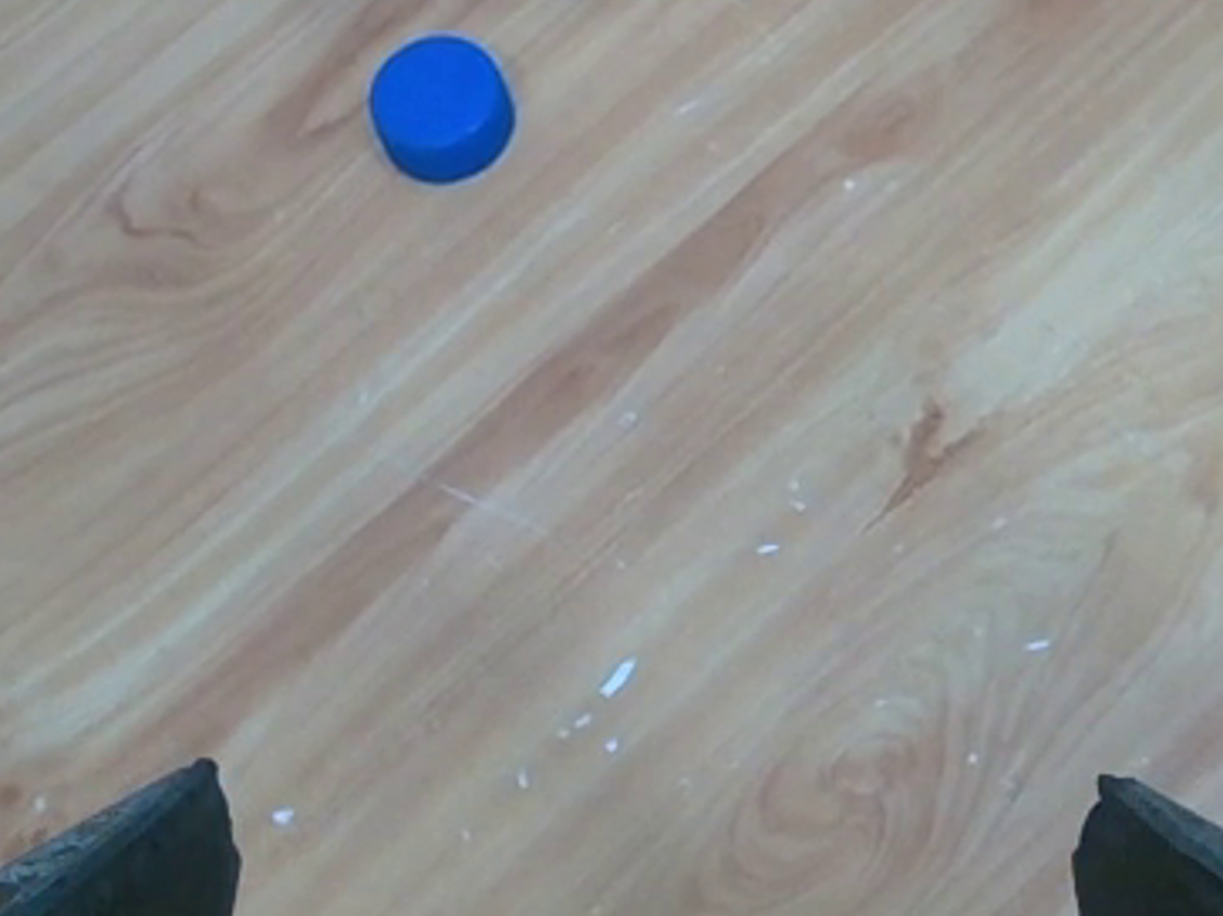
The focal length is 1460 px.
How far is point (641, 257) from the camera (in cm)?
30.6
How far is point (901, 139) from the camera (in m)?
0.306
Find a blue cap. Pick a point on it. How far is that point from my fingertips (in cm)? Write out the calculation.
Where the fingertips would meet: at (656, 807), depth: about 14.9 cm
Blue cap: at (439, 102), depth: about 30.9 cm
Forward = object depth - fingertip depth = 30.9 - 14.9 = 16.0 cm
Right of the fingertips: about -4.7 cm
Down from the fingertips: about -13.1 cm
Straight-line distance = sqrt(forward^2 + right^2 + down^2) = sqrt(16.0^2 + (-4.7)^2 + (-13.1)^2) = 21.2 cm
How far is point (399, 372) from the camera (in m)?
0.306
